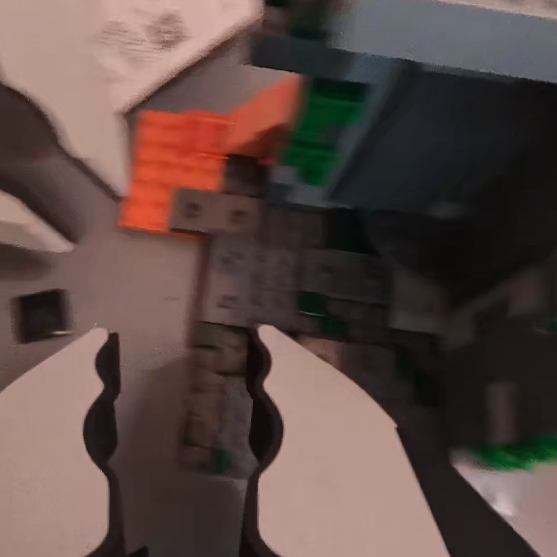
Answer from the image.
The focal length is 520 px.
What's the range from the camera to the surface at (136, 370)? 16.3 cm
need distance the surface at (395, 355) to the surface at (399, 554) 11.2 cm
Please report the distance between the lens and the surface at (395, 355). 17.8 cm
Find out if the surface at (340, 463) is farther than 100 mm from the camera no
